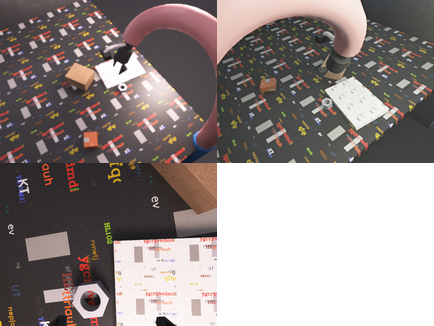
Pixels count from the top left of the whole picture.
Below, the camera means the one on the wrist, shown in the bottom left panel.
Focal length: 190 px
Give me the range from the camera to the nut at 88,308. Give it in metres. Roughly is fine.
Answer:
It's roughly 0.23 m from the lens.
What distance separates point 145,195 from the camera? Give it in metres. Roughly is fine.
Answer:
Somewhere near 0.24 m.
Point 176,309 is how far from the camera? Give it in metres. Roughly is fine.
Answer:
Somewhere near 0.22 m.
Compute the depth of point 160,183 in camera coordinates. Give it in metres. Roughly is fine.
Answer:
The camera is 0.24 m from point 160,183.
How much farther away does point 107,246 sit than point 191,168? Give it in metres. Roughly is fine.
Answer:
Point 107,246 is farther by 0.07 m.
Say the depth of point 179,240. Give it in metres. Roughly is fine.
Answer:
Maybe 0.22 m.
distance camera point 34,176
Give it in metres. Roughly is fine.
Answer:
I'd say 0.25 m.
